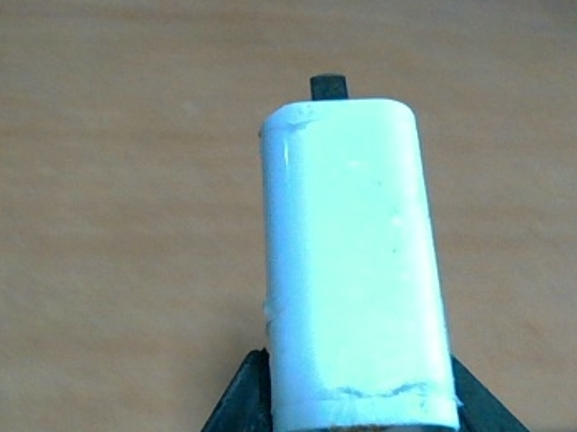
At what distance from the camera does point 340,396 appear?
About 3.1 in
is point 484,399 behind point 133,97 depth-wise
(yes/no)
No
Compute the depth of point 326,188 in camera coordinates.
About 3.8 in
How far is point 461,45 from where the picture was taken?
About 16.1 in
Compute the depth of point 318,306 in camera coordinates.
About 3.4 in
